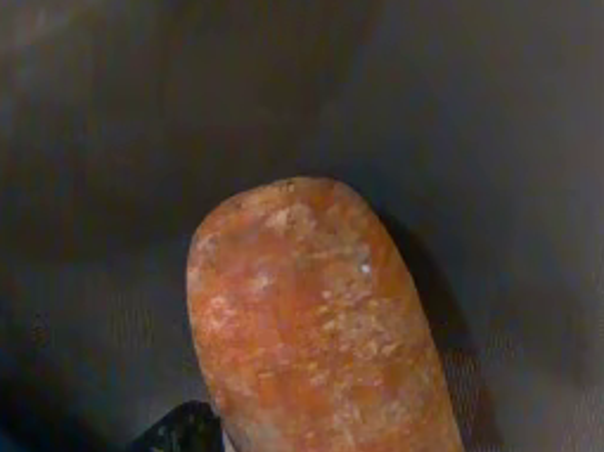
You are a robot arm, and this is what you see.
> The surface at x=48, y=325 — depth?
About 12.5 centimetres.
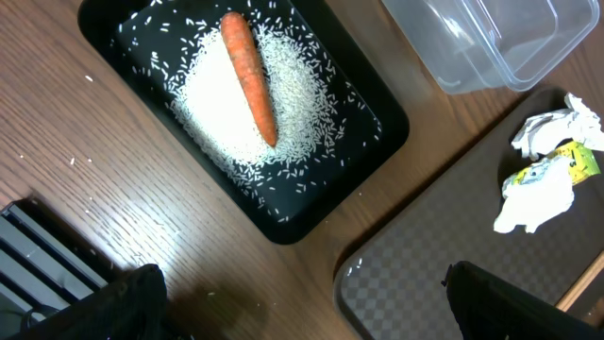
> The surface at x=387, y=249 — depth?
About 35.7 centimetres.
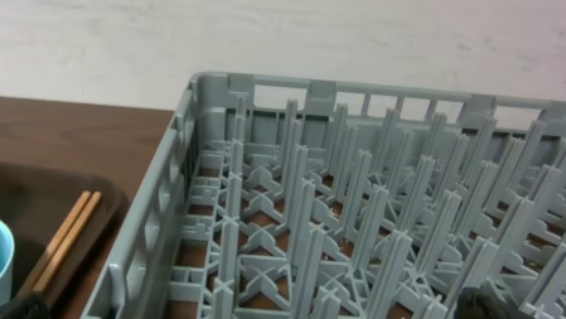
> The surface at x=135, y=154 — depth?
About 48.1 centimetres.
